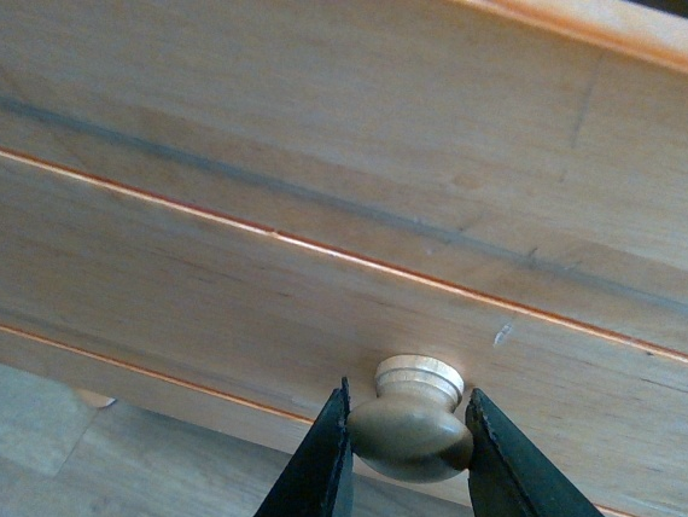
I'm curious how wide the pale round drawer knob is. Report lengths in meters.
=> That'd be about 0.020 m.
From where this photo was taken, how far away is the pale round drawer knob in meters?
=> The depth is 0.084 m.
